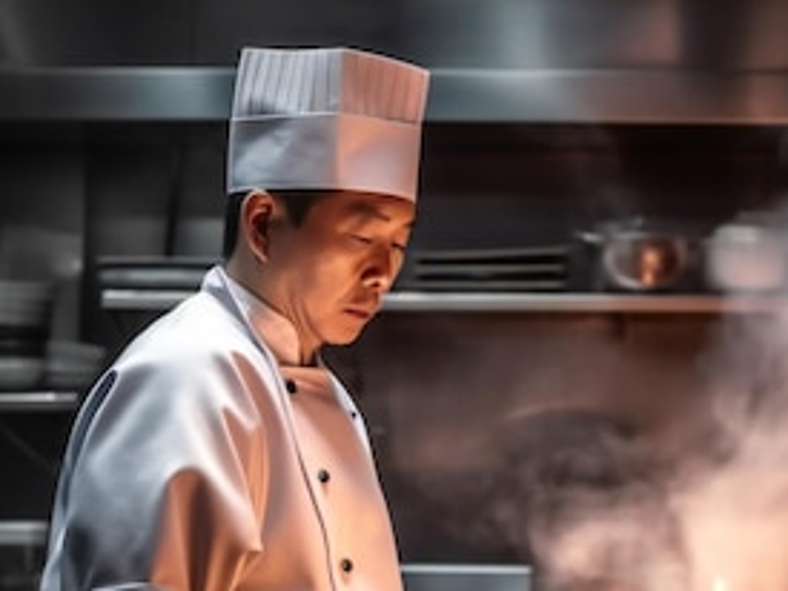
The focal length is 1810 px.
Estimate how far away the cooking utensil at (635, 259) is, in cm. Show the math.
Endpoints: (573, 254), (697, 254)
Real size ≈ 31.4 cm
Size in the image = 697 - 573 = 124 px
Depth = focal length * real size / size in the image = 1810 * 31.4 / 124 = 458.3 cm
